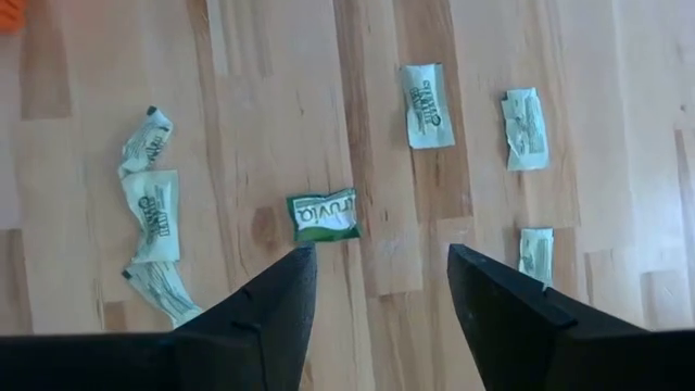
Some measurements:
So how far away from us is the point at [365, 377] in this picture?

approx. 253 millimetres

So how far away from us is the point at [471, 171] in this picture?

approx. 262 millimetres

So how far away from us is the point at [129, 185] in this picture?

approx. 230 millimetres

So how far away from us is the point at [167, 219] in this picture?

approx. 232 millimetres

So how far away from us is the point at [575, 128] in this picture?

approx. 272 millimetres

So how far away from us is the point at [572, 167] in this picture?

approx. 272 millimetres

